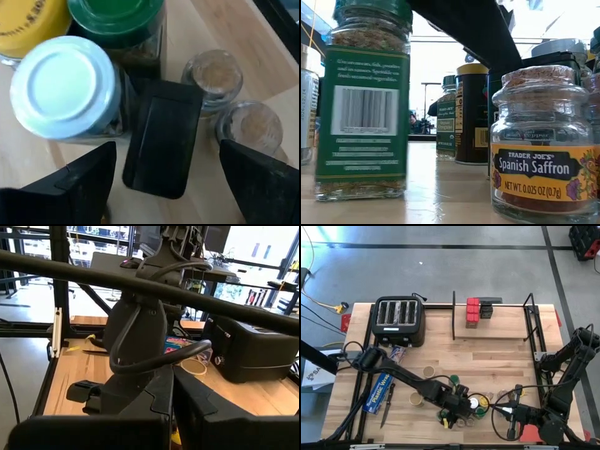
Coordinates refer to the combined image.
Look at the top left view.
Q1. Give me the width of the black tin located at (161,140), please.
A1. about 2.9 cm

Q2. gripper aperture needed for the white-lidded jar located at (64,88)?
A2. about 4.5 cm

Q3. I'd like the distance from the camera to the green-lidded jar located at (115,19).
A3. about 8.6 cm

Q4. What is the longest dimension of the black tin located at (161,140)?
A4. about 5.4 cm

